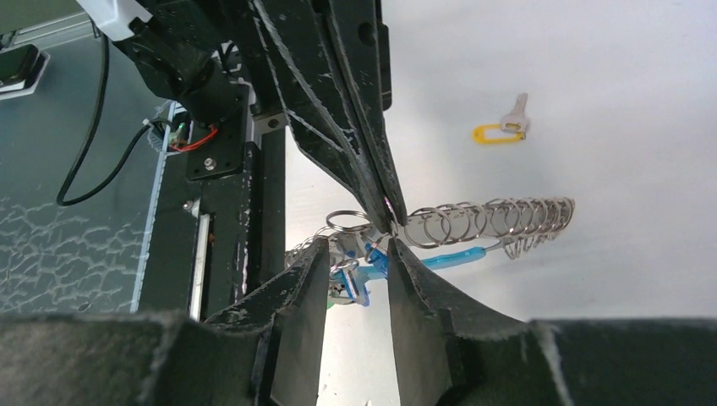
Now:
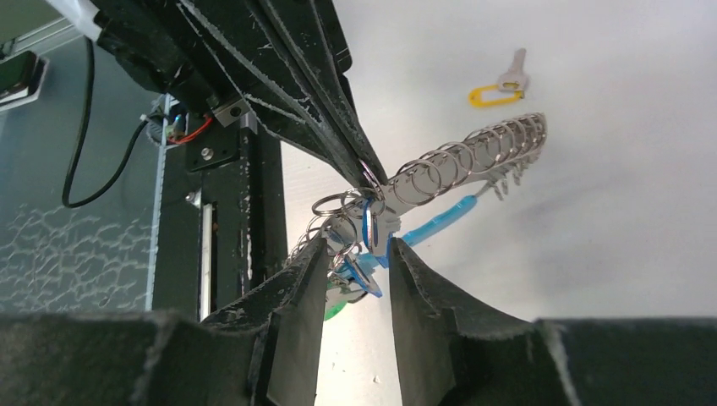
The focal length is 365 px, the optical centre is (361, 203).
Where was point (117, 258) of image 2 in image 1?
[103, 262]
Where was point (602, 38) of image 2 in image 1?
[597, 91]
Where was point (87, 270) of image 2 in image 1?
[69, 272]
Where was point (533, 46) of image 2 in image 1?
[534, 91]
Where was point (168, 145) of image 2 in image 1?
[169, 151]
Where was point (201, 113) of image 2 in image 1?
[207, 124]
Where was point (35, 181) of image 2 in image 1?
[21, 175]
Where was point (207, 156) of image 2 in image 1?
[210, 166]
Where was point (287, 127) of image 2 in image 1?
[319, 150]
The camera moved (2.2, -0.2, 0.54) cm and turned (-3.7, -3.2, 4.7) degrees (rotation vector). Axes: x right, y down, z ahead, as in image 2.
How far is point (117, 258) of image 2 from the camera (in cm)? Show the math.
Same point in image 1: (103, 262)
Lens distortion: small
With the camera's turn undone = (103, 262) rotated by (3.7, 3.2, -4.7) degrees = (139, 255)
Shift in x = 139 - 117 = 22 px
Pixels from centre = 139 - 361 = -222 px
Depth = (focal length * move right - pixels from centre * move ahead) / shift = (365 * 2.2 - (-222) * 0.54) / 22 = (803 - (-119.88)) / 22 = 922.88 / 22 = 41.9 cm
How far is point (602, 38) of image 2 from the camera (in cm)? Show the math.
Same point in image 1: (597, 91)
Lens distortion: small
With the camera's turn undone = (597, 91) rotated by (3.7, 3.2, -4.7) degrees = (622, 38)
Shift in x = 622 - 602 = 20 px
Pixels from centre = 622 - 361 = 261 px
Depth = (focal length * move right - pixels from centre * move ahead) / shift = (365 * 2.2 - 261 * 0.54) / 20 = (803 - 140.94) / 20 = 662.06 / 20 = 33.1 cm
